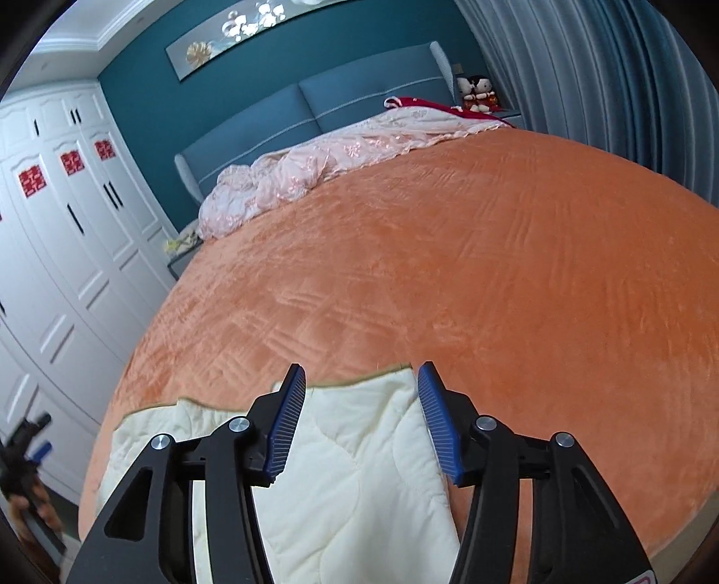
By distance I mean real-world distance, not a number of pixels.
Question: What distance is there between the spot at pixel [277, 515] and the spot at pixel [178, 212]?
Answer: 223.8 cm

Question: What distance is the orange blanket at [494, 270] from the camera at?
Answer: 37.3 cm

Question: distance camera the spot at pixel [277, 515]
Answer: 20.8 cm

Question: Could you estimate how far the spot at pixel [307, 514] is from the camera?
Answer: 20.1 cm

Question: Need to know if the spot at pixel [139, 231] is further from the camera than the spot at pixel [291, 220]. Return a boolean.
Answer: True

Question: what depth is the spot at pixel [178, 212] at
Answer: 175.0 cm

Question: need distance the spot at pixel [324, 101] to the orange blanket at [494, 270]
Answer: 159.8 cm

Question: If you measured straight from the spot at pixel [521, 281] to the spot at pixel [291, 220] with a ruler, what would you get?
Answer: 82.8 cm

